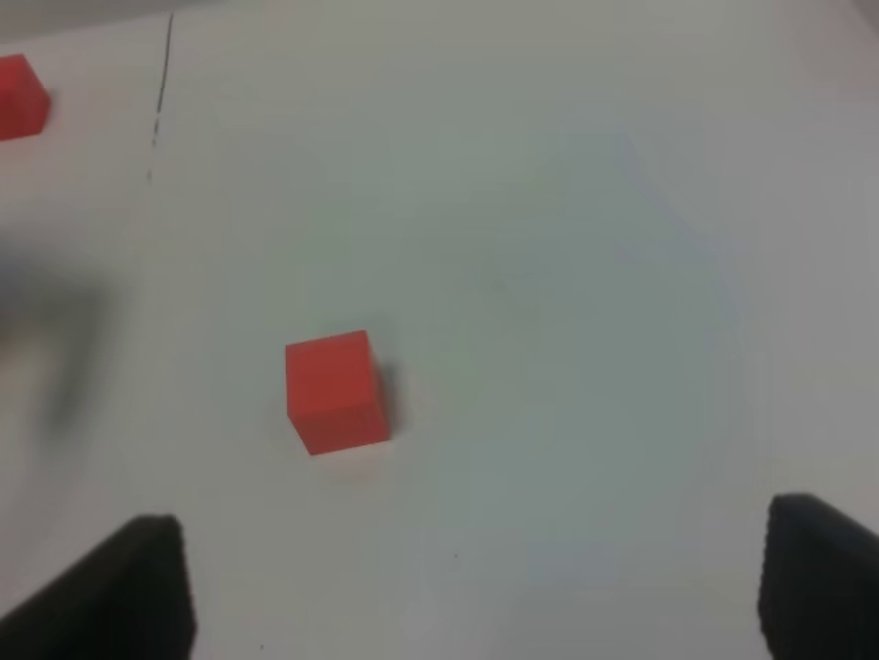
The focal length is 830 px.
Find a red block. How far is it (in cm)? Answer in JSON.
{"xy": [18, 96], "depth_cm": 55.7}
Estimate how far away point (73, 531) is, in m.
0.388
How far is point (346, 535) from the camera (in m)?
0.378
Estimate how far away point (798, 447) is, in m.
0.380
